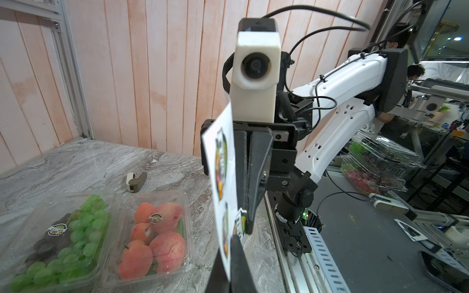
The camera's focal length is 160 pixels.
Prompt: Would cropping away the left half of the photo leave the part of the apple box at pixel 155,226 in it?
Response: no

Prompt: Is the apple box at pixel 155,226 most distant from the left or right edge of the photo?
Response: right

